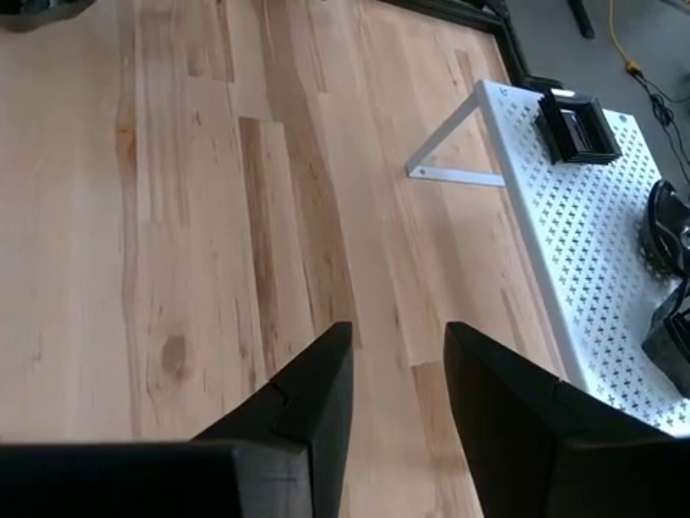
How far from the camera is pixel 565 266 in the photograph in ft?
1.141

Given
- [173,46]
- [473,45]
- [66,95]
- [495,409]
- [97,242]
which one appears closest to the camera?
[495,409]

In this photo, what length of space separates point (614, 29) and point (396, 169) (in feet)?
11.137

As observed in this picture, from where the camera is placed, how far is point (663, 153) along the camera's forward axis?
8.797 ft

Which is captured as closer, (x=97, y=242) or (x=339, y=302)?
(x=97, y=242)

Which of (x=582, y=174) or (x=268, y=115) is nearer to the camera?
(x=582, y=174)

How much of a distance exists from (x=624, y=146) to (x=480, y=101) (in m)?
0.177

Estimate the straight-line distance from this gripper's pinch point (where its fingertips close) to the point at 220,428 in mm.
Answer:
56

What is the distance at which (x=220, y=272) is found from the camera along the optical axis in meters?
0.379

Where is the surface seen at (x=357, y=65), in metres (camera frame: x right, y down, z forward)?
(0.015, -0.226, 0.542)

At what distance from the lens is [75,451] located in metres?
0.035

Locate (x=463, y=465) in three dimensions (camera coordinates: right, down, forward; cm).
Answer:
(10.4, 18.1, 40.3)

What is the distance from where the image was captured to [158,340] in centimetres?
34.0

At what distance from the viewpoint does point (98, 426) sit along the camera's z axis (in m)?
0.304

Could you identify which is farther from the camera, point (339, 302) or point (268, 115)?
point (268, 115)

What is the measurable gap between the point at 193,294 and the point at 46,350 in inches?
3.97

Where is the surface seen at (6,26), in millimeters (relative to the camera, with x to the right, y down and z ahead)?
(-272, -187, 380)

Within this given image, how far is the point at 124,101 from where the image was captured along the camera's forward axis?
0.399 meters

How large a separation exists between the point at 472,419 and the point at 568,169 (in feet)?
1.235

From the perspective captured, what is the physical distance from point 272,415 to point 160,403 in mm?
296

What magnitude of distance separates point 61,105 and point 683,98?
3845 millimetres

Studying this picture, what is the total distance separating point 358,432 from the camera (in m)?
0.376

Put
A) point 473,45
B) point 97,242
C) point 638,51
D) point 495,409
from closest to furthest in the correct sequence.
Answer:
1. point 495,409
2. point 97,242
3. point 473,45
4. point 638,51

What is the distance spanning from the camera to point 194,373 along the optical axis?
0.342 metres

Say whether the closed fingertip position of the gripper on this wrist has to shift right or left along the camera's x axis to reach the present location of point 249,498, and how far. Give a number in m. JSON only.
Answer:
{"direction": "left", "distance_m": 0.022}

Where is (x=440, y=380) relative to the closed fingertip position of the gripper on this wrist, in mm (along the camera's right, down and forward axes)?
(74, 93, 318)

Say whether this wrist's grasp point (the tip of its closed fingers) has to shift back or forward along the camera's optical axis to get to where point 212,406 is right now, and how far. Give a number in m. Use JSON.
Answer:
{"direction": "forward", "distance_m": 0.229}
